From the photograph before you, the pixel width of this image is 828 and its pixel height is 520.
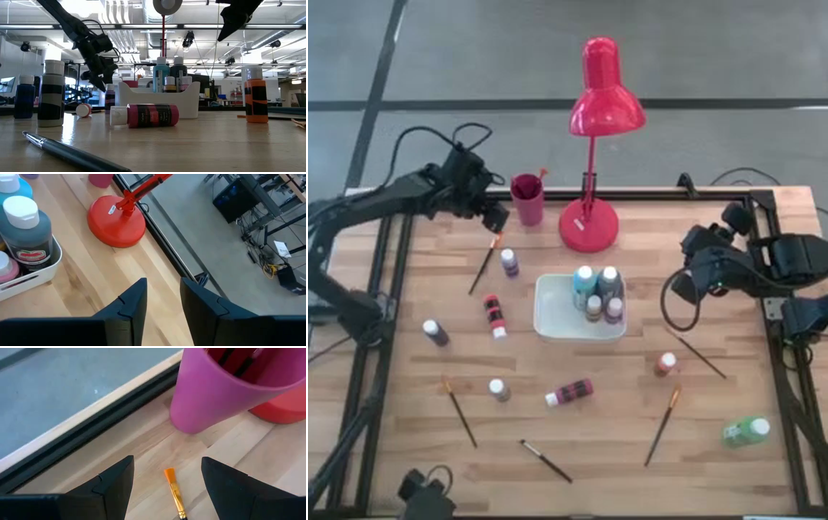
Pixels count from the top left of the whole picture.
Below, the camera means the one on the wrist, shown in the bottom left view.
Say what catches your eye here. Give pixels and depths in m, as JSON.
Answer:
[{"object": "orange-tipped brush", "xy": [174, 492], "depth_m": 0.181}, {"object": "cup", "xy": [225, 383], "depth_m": 0.088}]

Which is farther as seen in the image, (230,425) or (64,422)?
(230,425)

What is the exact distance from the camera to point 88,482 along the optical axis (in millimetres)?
68

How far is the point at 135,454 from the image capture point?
0.192 meters

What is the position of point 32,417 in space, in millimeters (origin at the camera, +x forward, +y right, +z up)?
(191, -151, 22)

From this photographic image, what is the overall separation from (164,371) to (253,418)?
142mm

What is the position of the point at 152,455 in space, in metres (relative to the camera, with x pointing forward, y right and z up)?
(0.193, -0.002, -0.025)

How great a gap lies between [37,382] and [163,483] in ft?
0.691

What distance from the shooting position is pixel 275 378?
11.2 cm

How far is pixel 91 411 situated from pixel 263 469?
0.767ft

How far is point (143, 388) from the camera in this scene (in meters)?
0.197

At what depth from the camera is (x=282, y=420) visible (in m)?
0.209

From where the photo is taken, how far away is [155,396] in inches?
8.23

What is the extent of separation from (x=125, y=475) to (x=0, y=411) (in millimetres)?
213

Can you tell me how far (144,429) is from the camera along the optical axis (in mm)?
199

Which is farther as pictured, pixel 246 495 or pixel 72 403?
pixel 72 403

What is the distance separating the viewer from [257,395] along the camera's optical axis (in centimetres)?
9.0

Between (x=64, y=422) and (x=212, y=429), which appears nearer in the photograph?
(x=64, y=422)
